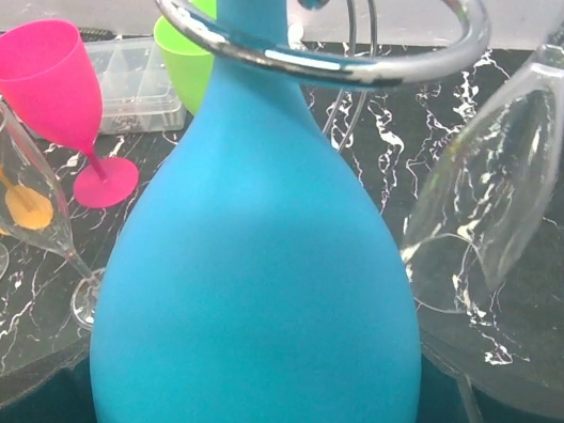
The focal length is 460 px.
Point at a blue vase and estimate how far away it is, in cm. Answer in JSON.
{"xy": [255, 346], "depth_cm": 7.9}
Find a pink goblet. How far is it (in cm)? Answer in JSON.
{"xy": [35, 61], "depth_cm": 41.8}
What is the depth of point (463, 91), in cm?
53.9
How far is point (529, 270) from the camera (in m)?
0.407
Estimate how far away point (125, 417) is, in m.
0.089
